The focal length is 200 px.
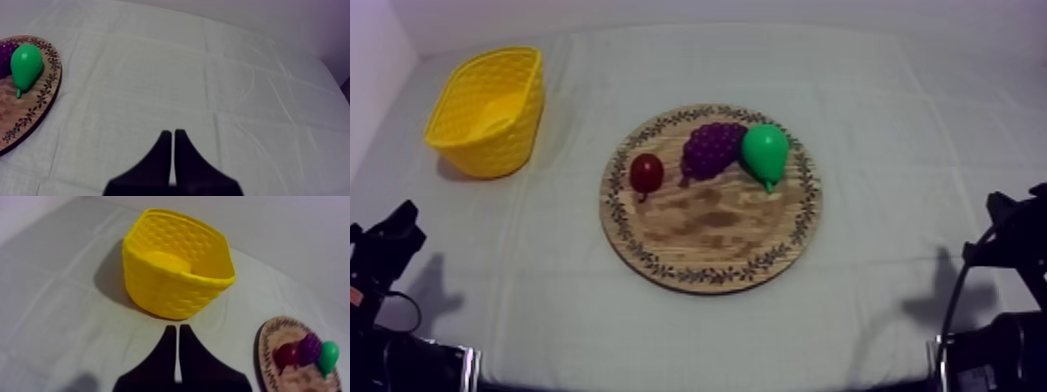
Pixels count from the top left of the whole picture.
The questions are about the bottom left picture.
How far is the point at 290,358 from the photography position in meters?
0.346

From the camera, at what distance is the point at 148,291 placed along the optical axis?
1.031ft

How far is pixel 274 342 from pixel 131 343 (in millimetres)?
314

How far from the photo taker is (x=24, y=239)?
382 mm

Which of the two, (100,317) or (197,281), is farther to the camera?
(100,317)

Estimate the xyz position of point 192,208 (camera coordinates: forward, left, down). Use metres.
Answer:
(0.627, -0.061, -0.291)

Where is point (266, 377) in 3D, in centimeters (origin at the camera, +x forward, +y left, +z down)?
(32.7, -17.2, 15.3)

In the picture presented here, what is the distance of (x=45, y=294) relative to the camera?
0.307 metres

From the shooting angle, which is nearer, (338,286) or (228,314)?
(228,314)

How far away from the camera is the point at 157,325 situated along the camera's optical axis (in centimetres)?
34.8

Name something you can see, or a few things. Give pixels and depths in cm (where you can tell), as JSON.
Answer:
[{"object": "basket", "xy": [172, 295], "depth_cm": 30.7}, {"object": "banana", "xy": [166, 261]}]

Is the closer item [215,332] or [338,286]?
[215,332]

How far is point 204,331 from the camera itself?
1.244ft

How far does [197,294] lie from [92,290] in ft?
0.640

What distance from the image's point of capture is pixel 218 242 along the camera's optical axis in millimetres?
436

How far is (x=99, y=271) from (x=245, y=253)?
1.733 feet

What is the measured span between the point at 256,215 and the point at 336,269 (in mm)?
455

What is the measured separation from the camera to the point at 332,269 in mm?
661
